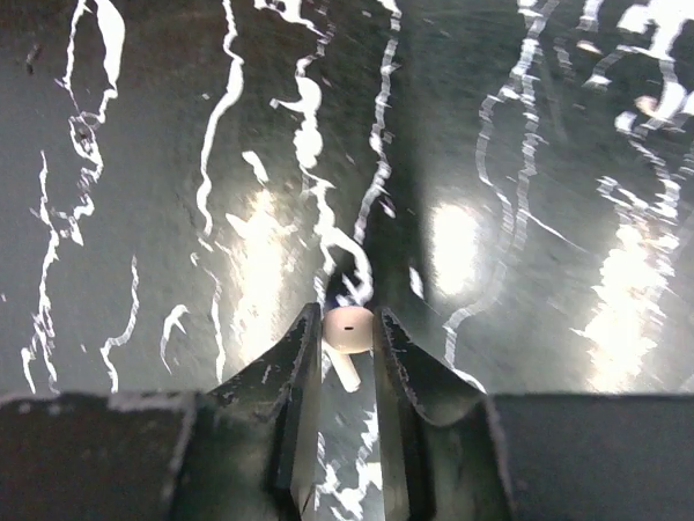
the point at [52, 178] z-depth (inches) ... 6
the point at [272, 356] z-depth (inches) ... 4
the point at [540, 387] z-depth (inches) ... 7
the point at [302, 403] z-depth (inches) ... 3
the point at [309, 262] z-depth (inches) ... 6
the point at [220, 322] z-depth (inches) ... 7
